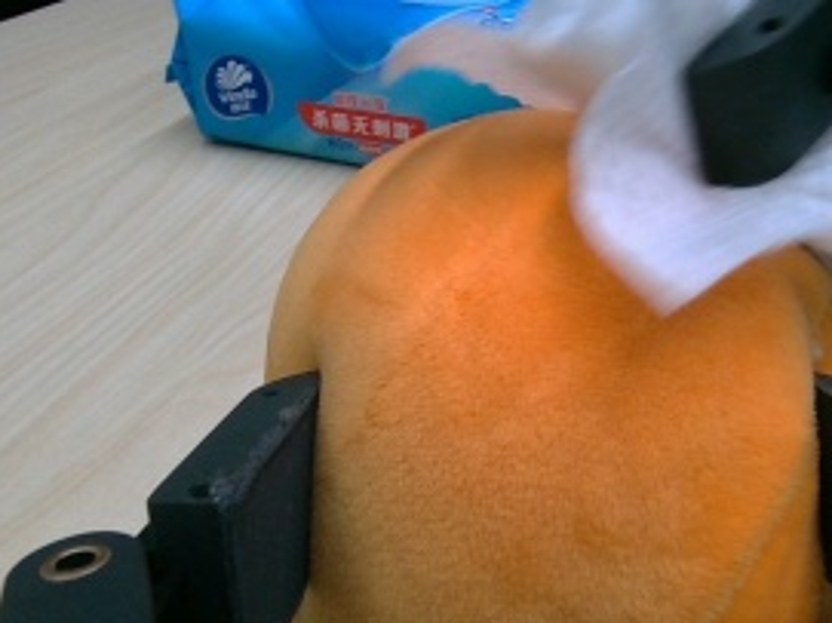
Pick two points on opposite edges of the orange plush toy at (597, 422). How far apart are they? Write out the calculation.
Real size: about 6.1 cm
Edges: (321, 425), (812, 420)
Apparent size = sqrt((812 - 321)^2 + (425 - 420)^2) = 491 px
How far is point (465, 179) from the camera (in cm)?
9.0
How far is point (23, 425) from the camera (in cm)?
20.2
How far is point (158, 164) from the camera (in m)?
0.319
